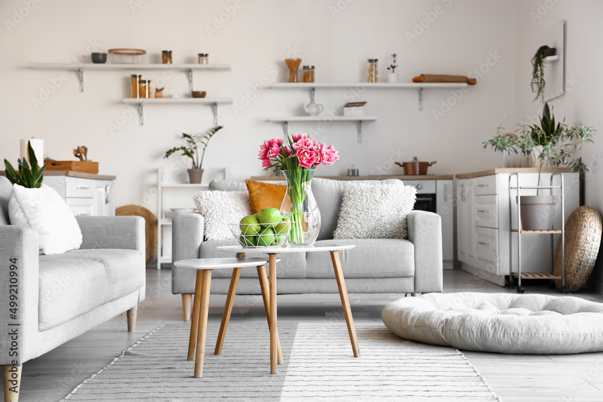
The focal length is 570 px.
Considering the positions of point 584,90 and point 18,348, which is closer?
point 18,348

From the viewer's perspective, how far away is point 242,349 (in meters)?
2.46

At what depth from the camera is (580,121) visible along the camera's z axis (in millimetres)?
4348

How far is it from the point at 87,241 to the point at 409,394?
6.05 feet

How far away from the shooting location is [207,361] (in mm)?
2268

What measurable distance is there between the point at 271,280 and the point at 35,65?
478cm

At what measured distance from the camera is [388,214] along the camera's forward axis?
338 centimetres

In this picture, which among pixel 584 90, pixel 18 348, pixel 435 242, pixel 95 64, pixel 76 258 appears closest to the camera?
pixel 18 348

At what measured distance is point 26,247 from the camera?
68.5 inches

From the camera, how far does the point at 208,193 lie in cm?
343

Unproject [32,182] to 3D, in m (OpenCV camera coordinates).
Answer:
(-1.34, -0.09, 2.83)

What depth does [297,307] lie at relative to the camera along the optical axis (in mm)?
3549

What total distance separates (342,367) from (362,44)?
4.38 metres

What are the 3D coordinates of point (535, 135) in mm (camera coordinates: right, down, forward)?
(1792, -499, 4348)

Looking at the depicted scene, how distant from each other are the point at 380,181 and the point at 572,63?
6.50 feet

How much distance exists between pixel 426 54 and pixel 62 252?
14.5 ft

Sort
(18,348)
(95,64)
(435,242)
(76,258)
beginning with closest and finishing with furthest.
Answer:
1. (18,348)
2. (76,258)
3. (435,242)
4. (95,64)

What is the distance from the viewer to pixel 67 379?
209cm

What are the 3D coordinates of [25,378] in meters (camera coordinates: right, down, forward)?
(-1.03, 0.66, 2.12)

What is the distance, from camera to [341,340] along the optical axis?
2615mm

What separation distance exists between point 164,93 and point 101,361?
4033 millimetres

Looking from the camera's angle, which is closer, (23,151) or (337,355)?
(337,355)

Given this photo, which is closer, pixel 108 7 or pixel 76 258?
pixel 76 258
